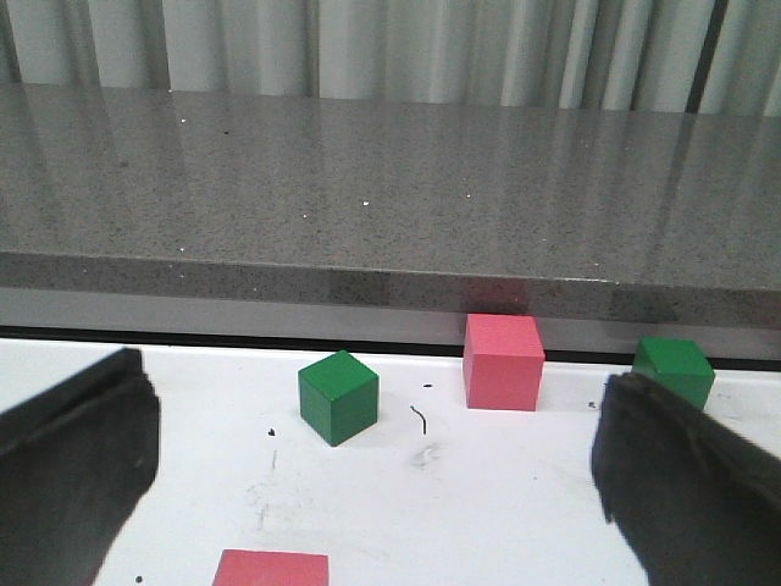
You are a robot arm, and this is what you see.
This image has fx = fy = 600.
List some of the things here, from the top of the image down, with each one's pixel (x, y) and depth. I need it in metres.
- red cube: [504, 358], 0.499 m
- green cube: [680, 365], 0.513 m
- green cube: [338, 392], 0.469 m

